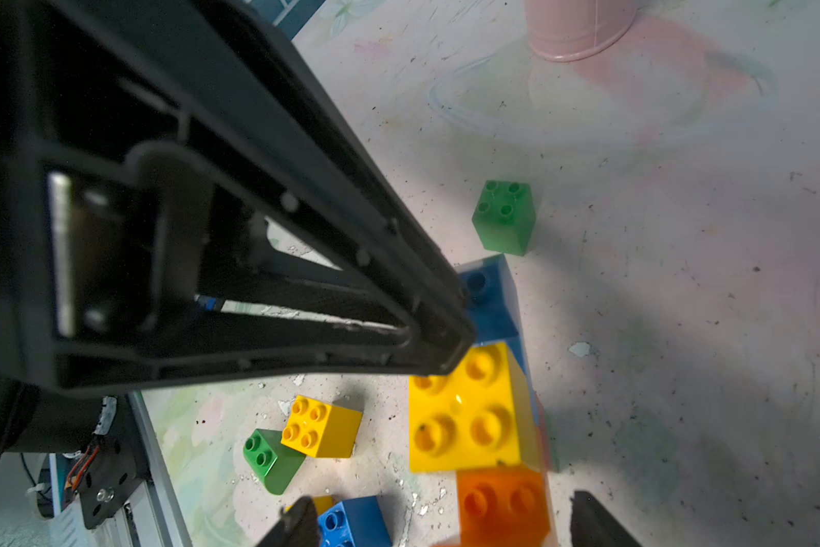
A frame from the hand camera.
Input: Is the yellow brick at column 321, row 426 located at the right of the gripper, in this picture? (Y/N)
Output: N
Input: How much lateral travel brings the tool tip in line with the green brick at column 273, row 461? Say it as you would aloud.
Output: twelve centimetres left
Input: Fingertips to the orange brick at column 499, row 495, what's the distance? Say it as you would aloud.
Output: two centimetres
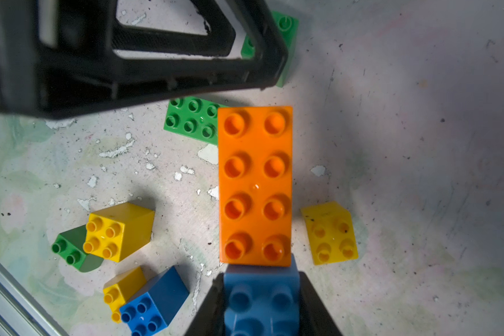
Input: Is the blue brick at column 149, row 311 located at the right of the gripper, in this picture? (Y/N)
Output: N
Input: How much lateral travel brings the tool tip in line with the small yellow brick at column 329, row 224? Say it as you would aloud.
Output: five centimetres right
